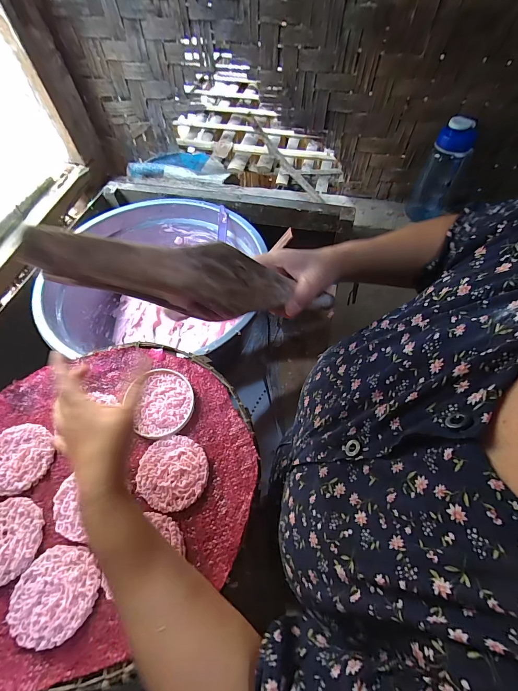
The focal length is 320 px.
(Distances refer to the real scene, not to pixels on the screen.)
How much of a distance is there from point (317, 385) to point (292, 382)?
296 mm

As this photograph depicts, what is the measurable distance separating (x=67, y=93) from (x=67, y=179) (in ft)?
0.581

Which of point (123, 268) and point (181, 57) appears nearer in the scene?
point (123, 268)

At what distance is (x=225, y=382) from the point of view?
41.1cm

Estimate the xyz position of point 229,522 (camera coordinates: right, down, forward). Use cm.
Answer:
(-3.1, 18.5, 33.2)

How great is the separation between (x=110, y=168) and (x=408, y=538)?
39.90 inches

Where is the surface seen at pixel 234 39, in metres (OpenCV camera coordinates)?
(-0.046, -0.578, 0.600)

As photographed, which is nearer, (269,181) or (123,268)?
(123,268)

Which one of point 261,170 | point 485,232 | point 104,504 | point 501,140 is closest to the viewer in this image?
point 104,504

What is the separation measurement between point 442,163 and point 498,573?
0.696 meters

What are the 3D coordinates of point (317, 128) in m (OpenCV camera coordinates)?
(0.127, -0.472, 0.692)

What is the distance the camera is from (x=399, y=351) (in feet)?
0.856

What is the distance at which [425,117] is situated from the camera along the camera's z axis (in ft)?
1.987

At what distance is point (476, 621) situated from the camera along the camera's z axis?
14.4 cm

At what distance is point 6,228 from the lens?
0.665 m

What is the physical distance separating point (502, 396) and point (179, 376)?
33.6cm

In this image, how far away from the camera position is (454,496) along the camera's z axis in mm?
178

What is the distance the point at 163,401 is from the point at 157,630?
231 mm

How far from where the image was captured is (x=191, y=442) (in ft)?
1.230

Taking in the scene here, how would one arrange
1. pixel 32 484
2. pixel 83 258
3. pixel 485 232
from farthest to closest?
pixel 32 484
pixel 485 232
pixel 83 258

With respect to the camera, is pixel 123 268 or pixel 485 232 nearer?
pixel 123 268

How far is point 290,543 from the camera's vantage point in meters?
0.277

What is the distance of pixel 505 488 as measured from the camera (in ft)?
0.524
